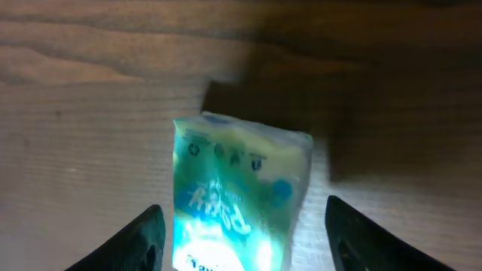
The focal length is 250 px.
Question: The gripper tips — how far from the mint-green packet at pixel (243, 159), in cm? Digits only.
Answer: 2.9

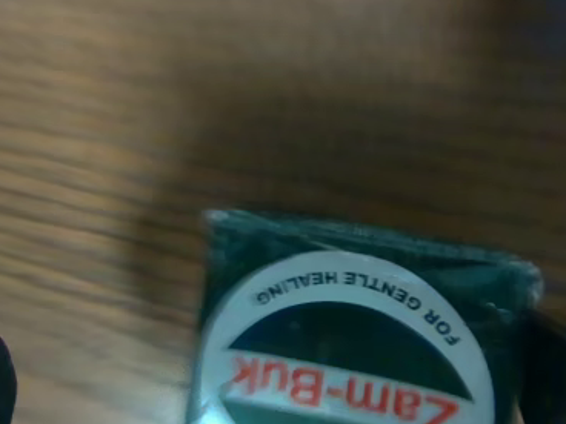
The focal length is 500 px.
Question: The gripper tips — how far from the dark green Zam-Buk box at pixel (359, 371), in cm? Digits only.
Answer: 2.2

